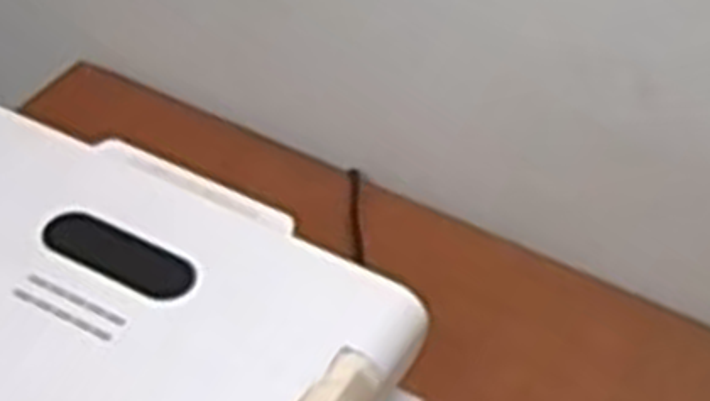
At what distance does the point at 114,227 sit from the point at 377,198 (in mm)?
337

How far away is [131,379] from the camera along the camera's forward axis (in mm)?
831

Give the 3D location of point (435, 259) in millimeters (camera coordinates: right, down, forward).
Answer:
(72, 53, 1142)

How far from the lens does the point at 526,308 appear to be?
3.649 ft

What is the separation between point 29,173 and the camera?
0.943 meters

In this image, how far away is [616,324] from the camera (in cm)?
111.1

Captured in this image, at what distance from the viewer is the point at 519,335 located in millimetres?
1079

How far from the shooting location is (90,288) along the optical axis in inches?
34.74

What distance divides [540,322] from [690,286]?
134 millimetres

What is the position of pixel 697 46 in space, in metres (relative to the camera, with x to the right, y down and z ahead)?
(0.282, -0.126, 1.059)

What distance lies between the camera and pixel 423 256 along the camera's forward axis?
3.748 feet

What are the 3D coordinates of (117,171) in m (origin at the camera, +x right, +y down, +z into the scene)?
(-0.176, -0.021, 0.955)

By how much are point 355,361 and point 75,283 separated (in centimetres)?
20.8

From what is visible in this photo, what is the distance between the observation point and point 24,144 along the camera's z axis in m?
0.962

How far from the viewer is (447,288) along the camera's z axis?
3.652 ft
